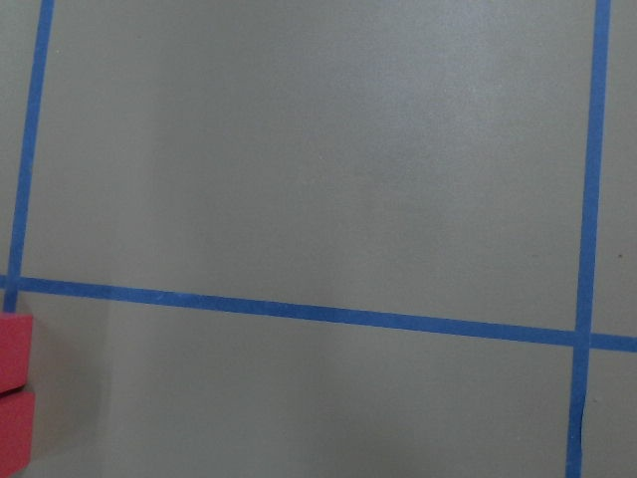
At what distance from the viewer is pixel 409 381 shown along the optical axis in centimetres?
30.6

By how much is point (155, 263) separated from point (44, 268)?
0.269ft

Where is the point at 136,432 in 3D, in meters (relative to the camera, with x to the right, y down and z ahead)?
(-0.125, 0.135, 0.317)

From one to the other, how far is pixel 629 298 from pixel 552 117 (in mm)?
130

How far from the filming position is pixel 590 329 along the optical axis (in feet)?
0.986

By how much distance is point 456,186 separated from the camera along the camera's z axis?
1.025 ft

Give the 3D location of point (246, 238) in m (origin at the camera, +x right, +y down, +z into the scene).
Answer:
(-0.050, 0.001, 0.320)

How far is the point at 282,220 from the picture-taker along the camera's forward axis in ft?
1.047

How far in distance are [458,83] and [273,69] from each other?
0.130 meters

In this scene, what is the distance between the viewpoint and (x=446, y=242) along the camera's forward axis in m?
0.311

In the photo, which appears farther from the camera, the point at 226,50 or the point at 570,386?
the point at 226,50

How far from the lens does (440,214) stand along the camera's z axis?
1.024 feet

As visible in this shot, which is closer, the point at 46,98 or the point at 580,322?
the point at 580,322

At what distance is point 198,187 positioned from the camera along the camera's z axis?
0.324 meters

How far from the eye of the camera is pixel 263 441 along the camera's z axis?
0.311 m

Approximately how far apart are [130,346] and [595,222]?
1.073 feet

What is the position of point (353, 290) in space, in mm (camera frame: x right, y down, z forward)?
(24, 36, 313)

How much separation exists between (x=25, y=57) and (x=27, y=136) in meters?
0.060

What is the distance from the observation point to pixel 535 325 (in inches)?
11.94

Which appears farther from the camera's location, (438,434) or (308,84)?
(308,84)

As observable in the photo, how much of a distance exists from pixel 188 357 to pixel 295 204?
129 mm
